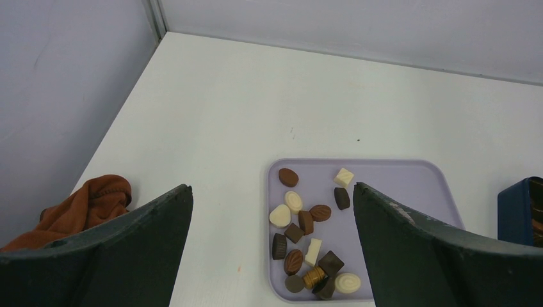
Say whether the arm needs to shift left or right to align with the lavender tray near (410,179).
Right.
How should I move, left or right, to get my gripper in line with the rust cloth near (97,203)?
Left.
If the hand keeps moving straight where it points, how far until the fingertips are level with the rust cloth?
10.4 centimetres.
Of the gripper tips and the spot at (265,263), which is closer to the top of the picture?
The gripper tips.
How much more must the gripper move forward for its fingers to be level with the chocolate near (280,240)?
7.3 centimetres.
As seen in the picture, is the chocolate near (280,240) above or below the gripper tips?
Below.
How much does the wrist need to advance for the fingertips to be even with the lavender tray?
18.8 centimetres.
